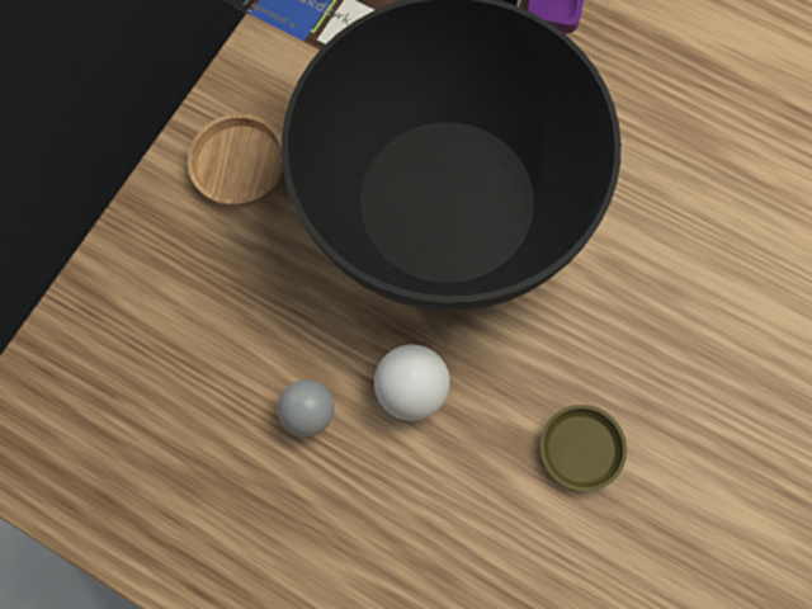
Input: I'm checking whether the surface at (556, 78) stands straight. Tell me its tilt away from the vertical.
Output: 15°
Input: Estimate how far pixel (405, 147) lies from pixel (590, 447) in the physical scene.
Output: 11 in
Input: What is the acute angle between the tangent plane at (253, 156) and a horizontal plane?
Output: 0°
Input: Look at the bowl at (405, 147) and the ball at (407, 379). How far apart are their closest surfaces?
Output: 1 in
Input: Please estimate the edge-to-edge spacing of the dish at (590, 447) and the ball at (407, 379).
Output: 3 in
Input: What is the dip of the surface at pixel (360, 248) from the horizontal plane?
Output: 54°
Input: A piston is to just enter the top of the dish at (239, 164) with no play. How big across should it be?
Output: 3 in
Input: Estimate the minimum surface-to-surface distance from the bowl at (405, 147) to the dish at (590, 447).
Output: 4 in
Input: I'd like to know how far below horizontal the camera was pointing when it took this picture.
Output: 73°
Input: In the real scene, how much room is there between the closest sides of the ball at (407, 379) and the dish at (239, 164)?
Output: 7 in
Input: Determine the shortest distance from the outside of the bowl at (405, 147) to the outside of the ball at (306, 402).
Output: 3 in
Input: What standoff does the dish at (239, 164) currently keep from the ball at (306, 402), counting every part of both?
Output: 6 in
